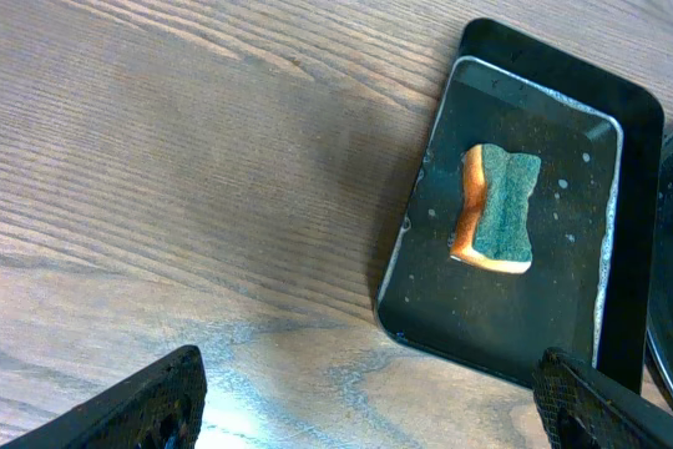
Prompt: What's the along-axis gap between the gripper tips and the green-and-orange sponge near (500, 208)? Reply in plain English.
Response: 0.197 metres or so.

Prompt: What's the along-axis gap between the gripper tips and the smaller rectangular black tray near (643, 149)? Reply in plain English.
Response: 0.263 metres or so.

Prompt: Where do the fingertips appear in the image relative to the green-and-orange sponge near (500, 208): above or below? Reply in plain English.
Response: In the image, the fingertips are below the green-and-orange sponge near (500, 208).

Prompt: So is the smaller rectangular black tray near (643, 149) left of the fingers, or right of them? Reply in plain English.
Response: Right, judging by the image.

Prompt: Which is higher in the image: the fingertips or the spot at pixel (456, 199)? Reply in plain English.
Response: In the image, the spot at pixel (456, 199) appears higher than the fingertips.

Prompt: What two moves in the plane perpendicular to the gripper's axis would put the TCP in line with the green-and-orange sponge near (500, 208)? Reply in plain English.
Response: Shift 0.093 metres right and 0.046 metres down.

